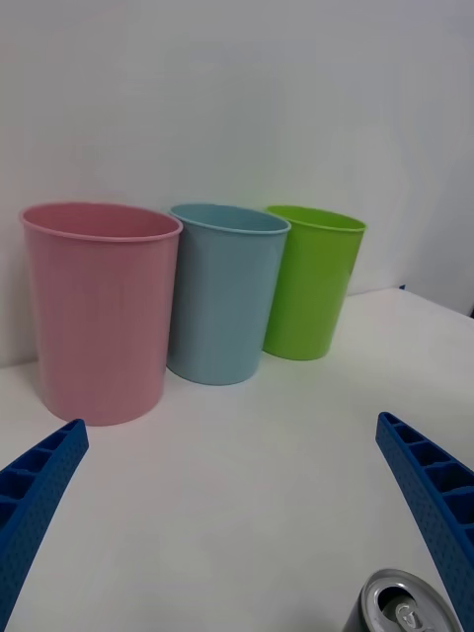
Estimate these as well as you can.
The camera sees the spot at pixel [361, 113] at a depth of 27 in.
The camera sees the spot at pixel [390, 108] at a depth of 29 in.
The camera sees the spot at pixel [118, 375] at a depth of 17 in.
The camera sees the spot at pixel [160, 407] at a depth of 19 in.
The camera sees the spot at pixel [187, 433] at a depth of 18 in.
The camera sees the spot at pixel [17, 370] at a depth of 20 in.
